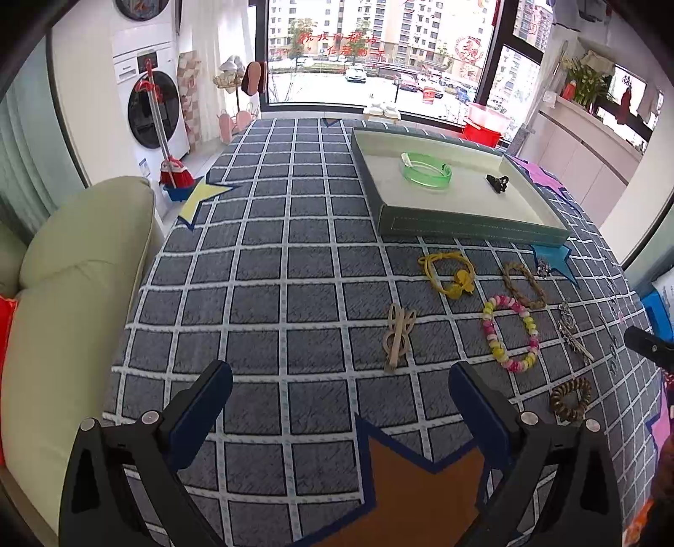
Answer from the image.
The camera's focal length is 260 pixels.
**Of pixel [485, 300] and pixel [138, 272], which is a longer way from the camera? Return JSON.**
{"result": "pixel [138, 272]"}

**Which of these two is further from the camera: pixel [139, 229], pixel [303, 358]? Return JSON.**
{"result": "pixel [139, 229]"}

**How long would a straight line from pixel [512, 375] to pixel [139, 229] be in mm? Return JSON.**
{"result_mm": 590}

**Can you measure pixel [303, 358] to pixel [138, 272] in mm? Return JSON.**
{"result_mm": 410}

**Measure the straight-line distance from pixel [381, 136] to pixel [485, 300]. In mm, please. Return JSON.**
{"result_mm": 286}

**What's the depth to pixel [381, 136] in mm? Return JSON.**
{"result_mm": 344}

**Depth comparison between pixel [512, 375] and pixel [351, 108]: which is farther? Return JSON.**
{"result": "pixel [351, 108]"}

